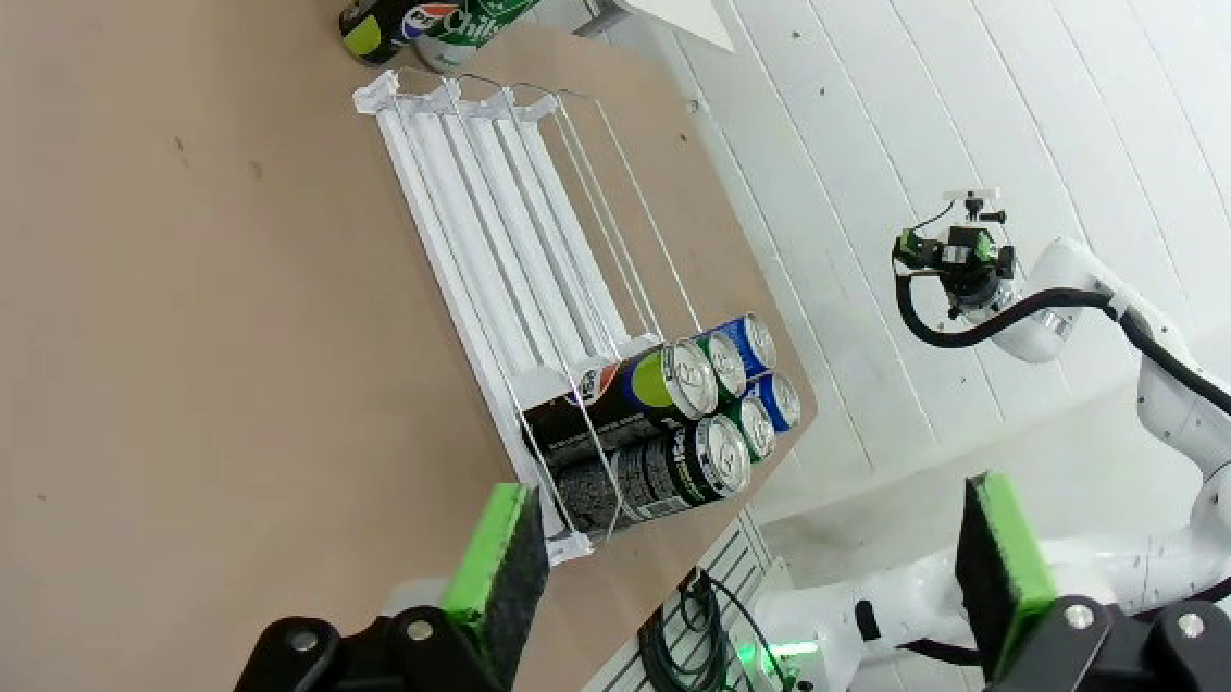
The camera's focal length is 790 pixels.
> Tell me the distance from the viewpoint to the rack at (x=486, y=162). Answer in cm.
The rack at (x=486, y=162) sits about 66.8 cm away.
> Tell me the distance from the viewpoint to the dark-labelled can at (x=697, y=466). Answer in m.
About 0.488 m.
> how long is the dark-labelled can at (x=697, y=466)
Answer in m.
Around 0.133 m, longest side.
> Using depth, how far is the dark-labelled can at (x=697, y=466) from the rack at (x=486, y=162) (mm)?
Looks like 325 mm.
